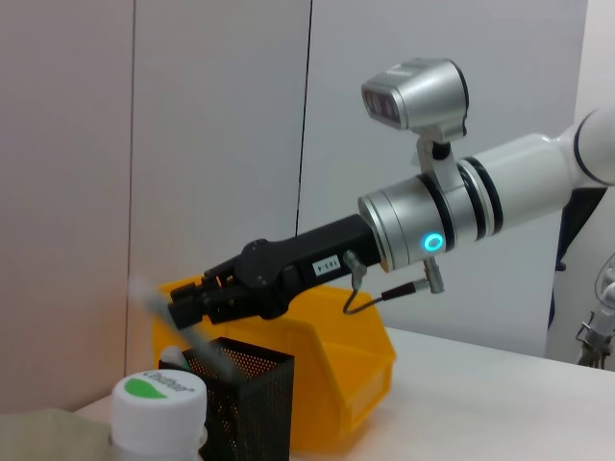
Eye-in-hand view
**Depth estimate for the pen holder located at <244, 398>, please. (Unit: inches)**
It's roughly 15.0 inches from the lens.

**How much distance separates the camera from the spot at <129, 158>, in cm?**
It's about 59.1 centimeters away.

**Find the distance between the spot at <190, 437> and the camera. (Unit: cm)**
Roughly 19.3 centimeters from the viewpoint.

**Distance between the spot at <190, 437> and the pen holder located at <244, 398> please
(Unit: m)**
About 0.192 meters, straight-line.

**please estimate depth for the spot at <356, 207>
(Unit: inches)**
About 36.6 inches.

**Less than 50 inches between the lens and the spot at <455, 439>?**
yes

